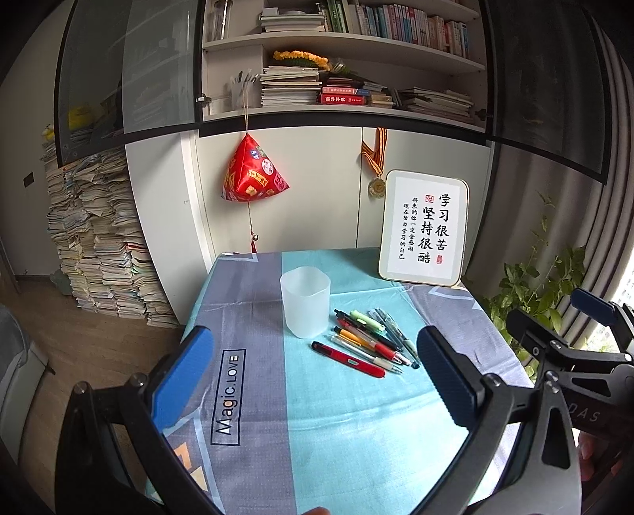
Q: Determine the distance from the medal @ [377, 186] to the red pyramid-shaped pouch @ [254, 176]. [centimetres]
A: Around 39.4 centimetres.
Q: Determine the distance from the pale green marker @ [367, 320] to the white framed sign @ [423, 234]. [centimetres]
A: Around 23.5 centimetres.
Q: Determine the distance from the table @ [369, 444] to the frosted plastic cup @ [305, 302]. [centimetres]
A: Around 21.6 centimetres.
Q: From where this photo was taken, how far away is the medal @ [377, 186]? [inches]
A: Roughly 29.7 inches.
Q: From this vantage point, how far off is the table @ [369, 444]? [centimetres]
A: The depth is 23.0 centimetres.
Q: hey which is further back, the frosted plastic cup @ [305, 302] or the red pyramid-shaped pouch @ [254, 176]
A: The red pyramid-shaped pouch, I'd say.
